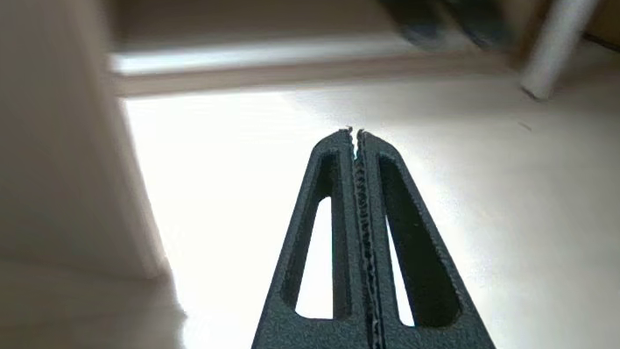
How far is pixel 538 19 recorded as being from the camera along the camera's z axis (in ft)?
3.64

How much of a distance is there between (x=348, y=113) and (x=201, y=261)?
40.0cm

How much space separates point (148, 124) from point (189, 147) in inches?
3.78

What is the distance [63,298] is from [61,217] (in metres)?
0.18

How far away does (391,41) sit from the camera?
113.6 cm

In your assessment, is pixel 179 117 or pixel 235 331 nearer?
pixel 235 331

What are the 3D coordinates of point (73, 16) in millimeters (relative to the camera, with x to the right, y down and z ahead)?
(-207, -138, 488)

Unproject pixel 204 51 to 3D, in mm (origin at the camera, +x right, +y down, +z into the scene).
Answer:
(-208, -241, 1105)

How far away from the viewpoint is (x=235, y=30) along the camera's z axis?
3.741ft

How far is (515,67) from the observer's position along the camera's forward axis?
3.890 ft

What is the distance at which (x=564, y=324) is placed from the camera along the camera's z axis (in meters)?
0.87

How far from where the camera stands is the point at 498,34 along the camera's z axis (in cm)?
114.2

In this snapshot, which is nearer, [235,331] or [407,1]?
[235,331]

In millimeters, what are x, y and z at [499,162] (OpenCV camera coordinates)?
(350, -21, 1044)

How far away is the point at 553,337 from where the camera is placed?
85.9cm

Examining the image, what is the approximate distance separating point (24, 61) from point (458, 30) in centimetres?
87.8

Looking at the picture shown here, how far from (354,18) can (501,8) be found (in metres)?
0.31

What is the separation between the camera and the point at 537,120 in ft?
3.63

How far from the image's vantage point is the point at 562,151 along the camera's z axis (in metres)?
1.06

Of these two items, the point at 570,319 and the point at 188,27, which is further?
the point at 188,27

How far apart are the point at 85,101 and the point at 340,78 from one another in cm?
67.0
